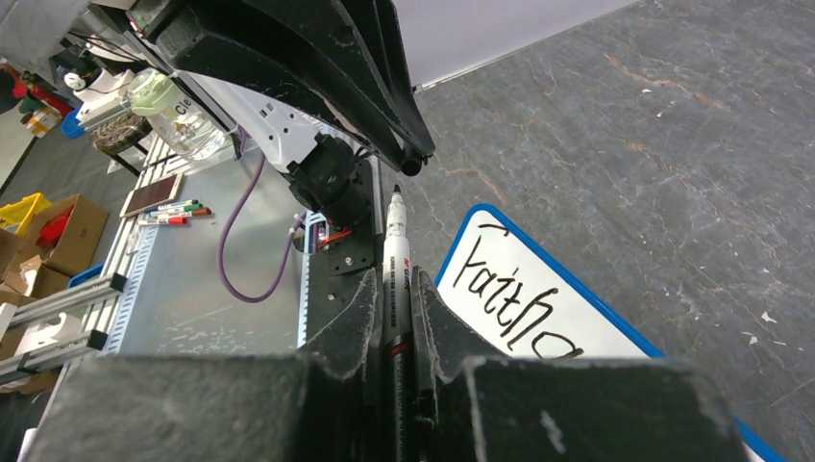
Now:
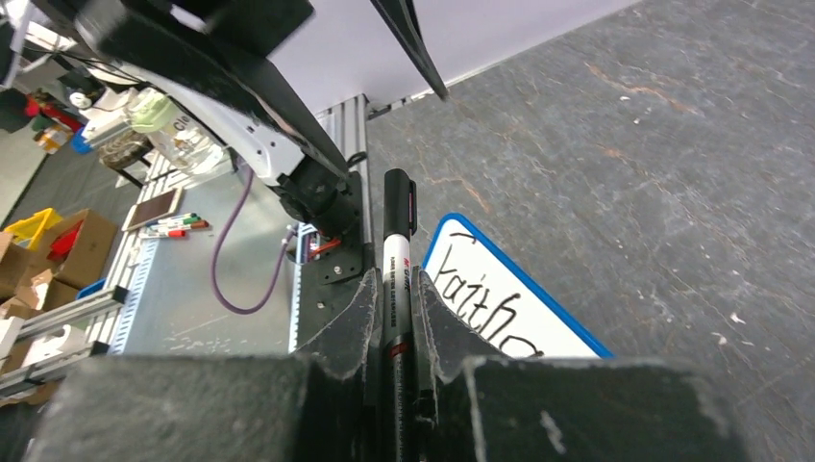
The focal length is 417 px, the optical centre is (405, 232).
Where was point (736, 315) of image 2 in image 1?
[767, 314]
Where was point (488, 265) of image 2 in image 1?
[522, 258]
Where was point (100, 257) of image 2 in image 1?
[91, 244]
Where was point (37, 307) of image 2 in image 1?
[26, 294]
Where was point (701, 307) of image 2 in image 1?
[730, 305]
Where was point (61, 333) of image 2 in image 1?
[57, 321]
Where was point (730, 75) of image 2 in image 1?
[757, 69]
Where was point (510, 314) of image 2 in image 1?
[546, 309]
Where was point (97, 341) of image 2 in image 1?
[94, 330]
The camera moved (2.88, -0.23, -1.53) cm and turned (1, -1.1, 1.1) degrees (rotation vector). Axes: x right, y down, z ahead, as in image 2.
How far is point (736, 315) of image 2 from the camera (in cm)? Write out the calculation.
Same point in image 1: (767, 314)
Lens distortion: small
Corrected for the turn = (767, 314) rotated by (-1, 1.1, -1.1) degrees = (784, 316)
Parallax in x = 784 - 736 = 48 px
Pixels from centre = 784 - 405 = 379 px
Depth = (focal length * move right - pixels from centre * move ahead) / parallax = (417 * 2.88 - 379 * (-1.53)) / 48 = (1200.96 - (-579.87)) / 48 = 1780.83 / 48 = 37.1 cm
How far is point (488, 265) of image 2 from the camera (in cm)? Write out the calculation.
Same point in image 1: (522, 258)
Lens distortion: small
Corrected for the turn = (522, 258) rotated by (-1, 1.1, -1.1) degrees = (531, 263)
Parallax in x = 531 - 488 = 43 px
Pixels from centre = 531 - 405 = 126 px
Depth = (focal length * move right - pixels from centre * move ahead) / parallax = (417 * 2.88 - 126 * (-1.53)) / 43 = (1200.96 - (-192.78)) / 43 = 1393.74 / 43 = 32.4 cm
